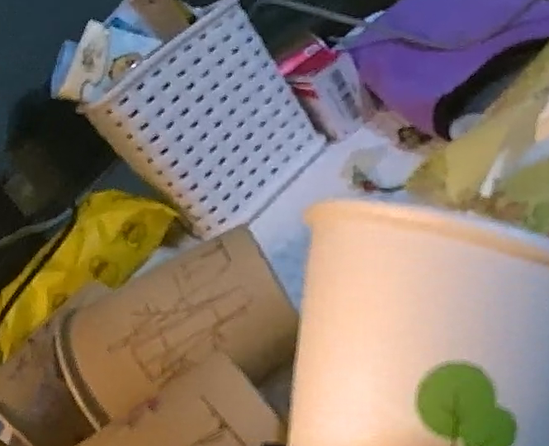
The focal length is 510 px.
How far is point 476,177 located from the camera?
0.467 feet

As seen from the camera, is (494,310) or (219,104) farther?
(219,104)

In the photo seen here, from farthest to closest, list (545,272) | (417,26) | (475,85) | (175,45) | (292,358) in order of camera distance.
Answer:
(417,26) > (175,45) > (475,85) > (292,358) > (545,272)

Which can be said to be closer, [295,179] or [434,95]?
[434,95]

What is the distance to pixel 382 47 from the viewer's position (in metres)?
0.303

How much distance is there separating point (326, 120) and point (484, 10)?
125 millimetres

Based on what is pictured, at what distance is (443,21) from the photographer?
299 mm

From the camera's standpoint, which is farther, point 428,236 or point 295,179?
point 295,179

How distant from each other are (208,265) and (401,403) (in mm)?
117

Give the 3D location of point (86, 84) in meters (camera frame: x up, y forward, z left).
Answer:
(0.081, 0.270, 0.111)

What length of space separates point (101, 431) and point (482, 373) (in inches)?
4.54

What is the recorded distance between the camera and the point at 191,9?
0.299 meters

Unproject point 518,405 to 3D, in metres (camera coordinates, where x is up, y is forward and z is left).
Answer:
(-0.028, 0.070, -0.038)

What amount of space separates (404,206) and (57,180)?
14.65 inches

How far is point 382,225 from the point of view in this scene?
0.261 ft

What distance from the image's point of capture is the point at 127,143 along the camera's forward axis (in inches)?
10.80

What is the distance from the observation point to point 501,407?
7.0 cm

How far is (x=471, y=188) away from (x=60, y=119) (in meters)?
0.357

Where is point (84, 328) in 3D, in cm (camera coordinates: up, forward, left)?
(-3.5, 17.8, 7.3)

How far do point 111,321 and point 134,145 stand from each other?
0.123 metres

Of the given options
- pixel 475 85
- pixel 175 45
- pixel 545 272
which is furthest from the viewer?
pixel 175 45

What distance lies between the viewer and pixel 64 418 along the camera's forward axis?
19.9cm

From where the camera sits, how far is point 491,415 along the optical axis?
7.0cm
